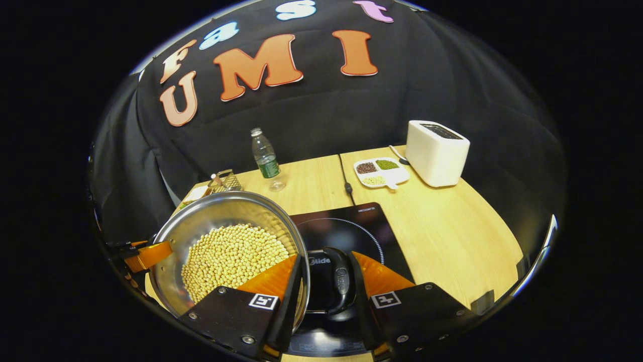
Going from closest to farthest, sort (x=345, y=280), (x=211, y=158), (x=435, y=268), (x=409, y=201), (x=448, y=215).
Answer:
(x=345, y=280), (x=435, y=268), (x=448, y=215), (x=409, y=201), (x=211, y=158)

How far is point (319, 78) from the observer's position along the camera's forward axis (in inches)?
19.43

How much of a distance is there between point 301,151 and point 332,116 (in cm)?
22.3

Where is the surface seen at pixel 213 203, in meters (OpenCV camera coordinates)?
(-0.169, 0.033, 0.207)

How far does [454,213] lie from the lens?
283mm

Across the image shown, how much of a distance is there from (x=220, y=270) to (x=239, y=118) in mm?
647

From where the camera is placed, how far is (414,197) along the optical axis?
366mm

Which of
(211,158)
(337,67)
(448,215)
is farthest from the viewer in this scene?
(211,158)

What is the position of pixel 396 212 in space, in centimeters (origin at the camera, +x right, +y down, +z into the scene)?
(17.1, 7.4, 34.0)

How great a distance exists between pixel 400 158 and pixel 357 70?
0.434 meters

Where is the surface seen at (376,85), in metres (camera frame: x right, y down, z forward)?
(0.222, -0.462, 0.515)

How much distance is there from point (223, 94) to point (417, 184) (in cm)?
81.3

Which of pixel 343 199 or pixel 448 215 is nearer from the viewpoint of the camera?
pixel 448 215

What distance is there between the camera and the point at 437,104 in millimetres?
542

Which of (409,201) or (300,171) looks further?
(300,171)

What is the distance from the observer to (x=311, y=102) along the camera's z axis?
0.560 m

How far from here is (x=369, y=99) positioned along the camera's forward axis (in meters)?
0.559

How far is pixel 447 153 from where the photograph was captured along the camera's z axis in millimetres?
288

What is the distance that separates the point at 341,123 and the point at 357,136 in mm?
97

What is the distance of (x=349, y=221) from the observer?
29.5 cm

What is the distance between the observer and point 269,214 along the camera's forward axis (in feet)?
0.619

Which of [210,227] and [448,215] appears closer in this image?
[210,227]

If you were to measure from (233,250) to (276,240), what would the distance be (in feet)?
0.233
